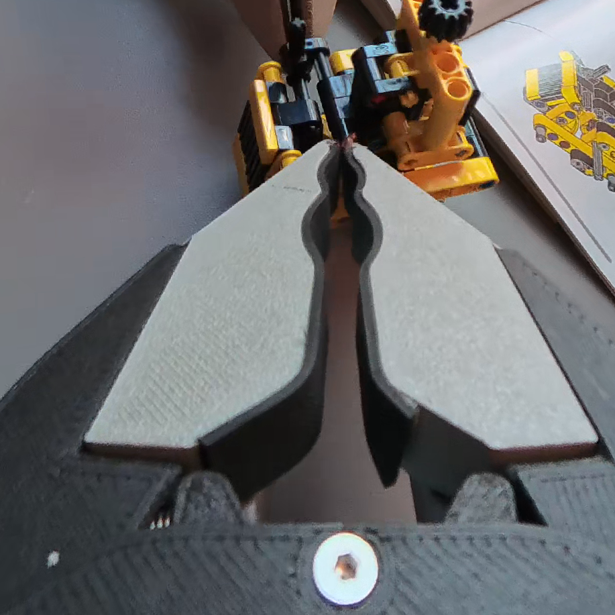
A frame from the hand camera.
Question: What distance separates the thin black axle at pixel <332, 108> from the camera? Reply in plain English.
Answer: From where the picture was taken, the thin black axle at pixel <332, 108> is about 14.5 centimeters away.

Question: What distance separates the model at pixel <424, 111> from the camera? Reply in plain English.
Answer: From where the picture was taken, the model at pixel <424, 111> is about 13.9 centimeters away.

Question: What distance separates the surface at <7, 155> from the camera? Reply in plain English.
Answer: From where the picture was taken, the surface at <7, 155> is about 18.5 centimeters away.

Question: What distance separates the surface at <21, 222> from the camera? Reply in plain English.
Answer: From where the picture was taken, the surface at <21, 222> is about 17.8 centimeters away.

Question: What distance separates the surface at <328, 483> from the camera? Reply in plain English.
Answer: From where the picture was taken, the surface at <328, 483> is about 16.0 centimeters away.

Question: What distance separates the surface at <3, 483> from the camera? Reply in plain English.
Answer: From where the picture was taken, the surface at <3, 483> is about 6.8 centimeters away.

